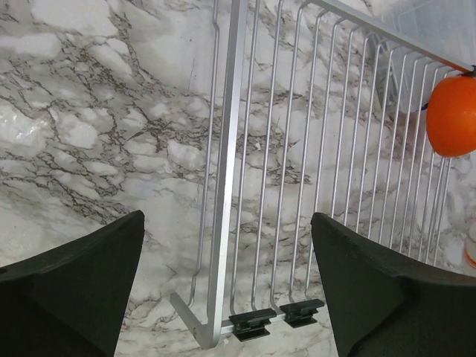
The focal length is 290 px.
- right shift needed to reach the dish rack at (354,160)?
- Yes
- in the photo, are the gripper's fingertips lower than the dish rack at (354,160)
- Yes
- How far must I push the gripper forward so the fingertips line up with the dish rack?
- 19.9 cm
